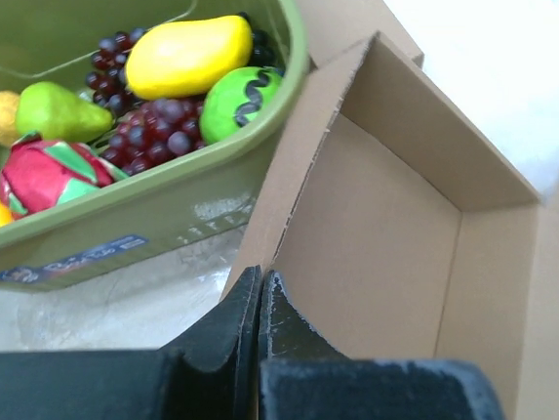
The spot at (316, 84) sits 19.9 centimeters from the camera.
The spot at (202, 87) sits 33.4 centimeters from the camera.
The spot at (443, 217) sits 29.0 centimeters from the camera.
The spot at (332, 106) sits 16.6 centimeters from the camera.
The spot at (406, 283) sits 25.7 centimeters from the camera.
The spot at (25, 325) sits 40.3 centimeters from the camera.
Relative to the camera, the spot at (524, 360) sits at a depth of 23.0 centimeters.
